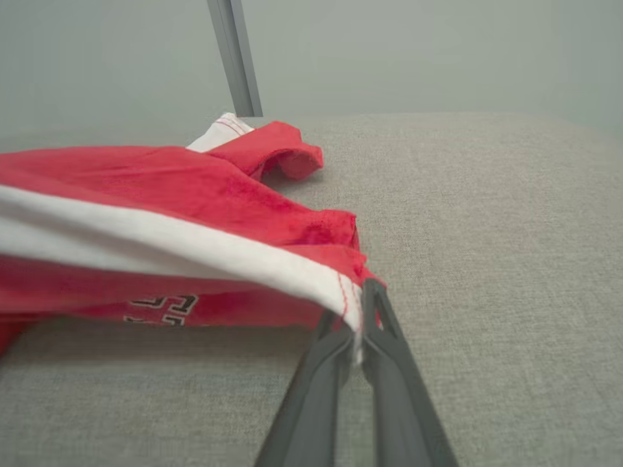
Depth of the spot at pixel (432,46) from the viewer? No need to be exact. Approx. 0.58 m.
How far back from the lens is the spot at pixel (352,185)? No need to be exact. Approx. 0.24 m.
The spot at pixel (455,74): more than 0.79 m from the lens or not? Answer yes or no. No.
